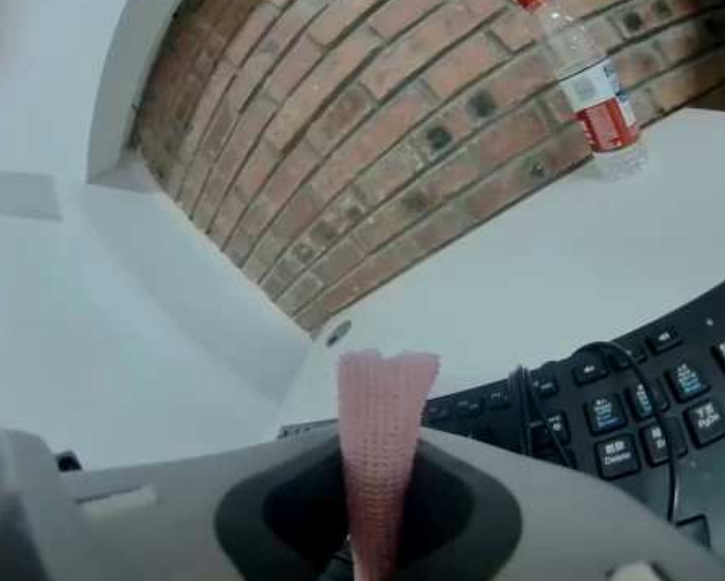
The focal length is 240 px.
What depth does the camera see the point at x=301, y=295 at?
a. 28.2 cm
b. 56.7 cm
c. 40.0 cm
b
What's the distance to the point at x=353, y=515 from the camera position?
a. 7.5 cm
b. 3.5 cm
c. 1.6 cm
a
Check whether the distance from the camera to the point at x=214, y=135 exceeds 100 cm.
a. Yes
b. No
b
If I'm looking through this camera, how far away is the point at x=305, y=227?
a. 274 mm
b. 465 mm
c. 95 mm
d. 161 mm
b
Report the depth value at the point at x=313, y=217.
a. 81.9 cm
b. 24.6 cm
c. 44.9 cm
c
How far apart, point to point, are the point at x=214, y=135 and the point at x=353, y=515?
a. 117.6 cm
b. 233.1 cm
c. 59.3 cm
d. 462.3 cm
c
